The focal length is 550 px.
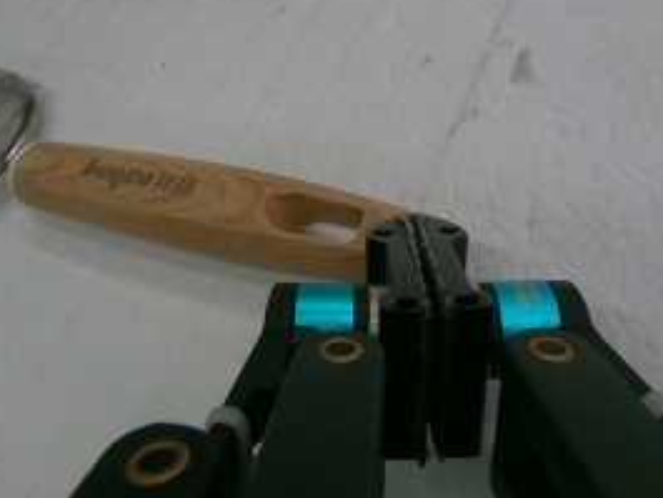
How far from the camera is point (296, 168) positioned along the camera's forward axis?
0.453ft

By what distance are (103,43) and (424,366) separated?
7.39 inches

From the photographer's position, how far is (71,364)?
0.448 feet

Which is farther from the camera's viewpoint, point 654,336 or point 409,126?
point 409,126

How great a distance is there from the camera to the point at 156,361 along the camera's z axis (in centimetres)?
12.7

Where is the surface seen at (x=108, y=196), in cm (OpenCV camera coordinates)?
(-5.6, -1.3, 13.8)

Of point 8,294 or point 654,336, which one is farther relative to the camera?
point 8,294

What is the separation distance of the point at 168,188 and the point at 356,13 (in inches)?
2.99

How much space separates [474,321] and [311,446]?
2.9 cm

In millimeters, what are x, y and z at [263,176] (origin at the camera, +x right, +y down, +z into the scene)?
(-15, -17, 124)

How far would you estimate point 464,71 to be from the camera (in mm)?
132

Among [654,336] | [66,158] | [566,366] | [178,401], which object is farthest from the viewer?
[66,158]

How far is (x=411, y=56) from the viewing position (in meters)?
0.141

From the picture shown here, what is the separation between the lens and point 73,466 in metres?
0.123

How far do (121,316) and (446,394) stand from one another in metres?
0.094

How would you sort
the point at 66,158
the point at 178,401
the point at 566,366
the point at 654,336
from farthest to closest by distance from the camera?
the point at 66,158, the point at 178,401, the point at 654,336, the point at 566,366

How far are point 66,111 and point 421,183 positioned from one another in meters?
0.137

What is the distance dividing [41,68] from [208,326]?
149 mm

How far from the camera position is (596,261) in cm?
9.9

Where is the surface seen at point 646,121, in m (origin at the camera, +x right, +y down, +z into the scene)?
(0.064, -0.026, 0.107)

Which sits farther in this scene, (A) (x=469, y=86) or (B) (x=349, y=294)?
(A) (x=469, y=86)

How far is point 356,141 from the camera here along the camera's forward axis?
0.134 m

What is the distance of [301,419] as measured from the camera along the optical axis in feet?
0.181
